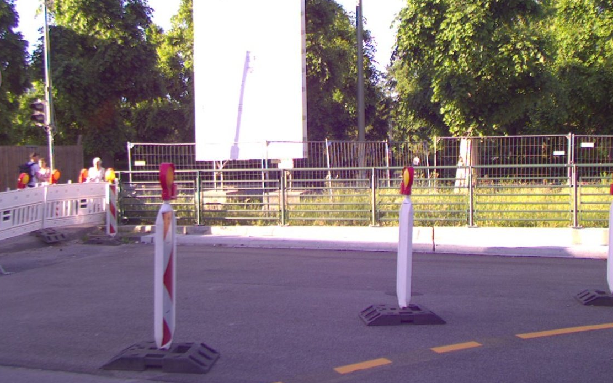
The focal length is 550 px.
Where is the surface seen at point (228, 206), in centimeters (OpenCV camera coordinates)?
(-184, 34, 1291)

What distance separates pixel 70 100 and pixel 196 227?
9.74m

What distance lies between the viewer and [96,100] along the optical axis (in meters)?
20.3

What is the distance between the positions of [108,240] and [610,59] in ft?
71.8

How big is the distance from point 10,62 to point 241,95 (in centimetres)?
1408

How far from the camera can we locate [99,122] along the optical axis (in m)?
20.8

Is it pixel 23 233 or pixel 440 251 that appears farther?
pixel 23 233

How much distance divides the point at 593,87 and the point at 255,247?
19039 millimetres

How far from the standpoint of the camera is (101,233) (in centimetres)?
1221

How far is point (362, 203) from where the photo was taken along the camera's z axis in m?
12.7

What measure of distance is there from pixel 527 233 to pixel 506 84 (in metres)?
7.94

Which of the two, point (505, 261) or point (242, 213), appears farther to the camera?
point (242, 213)

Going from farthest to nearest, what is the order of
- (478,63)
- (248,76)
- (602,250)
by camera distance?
(478,63) > (248,76) > (602,250)

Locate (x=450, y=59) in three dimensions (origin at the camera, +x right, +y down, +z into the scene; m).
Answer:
(4.60, -4.06, 17.38)

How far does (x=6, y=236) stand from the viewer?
442 inches

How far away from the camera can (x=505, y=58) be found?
1587 cm

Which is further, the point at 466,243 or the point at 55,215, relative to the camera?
the point at 55,215

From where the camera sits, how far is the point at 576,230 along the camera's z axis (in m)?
10.7

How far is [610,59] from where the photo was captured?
23.5 metres

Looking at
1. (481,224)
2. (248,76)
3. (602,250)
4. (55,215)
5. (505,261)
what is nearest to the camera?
(505,261)

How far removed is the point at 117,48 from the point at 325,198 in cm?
1057

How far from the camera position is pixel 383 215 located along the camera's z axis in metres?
12.1

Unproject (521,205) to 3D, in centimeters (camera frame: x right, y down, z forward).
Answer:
(478, 28, 1224)
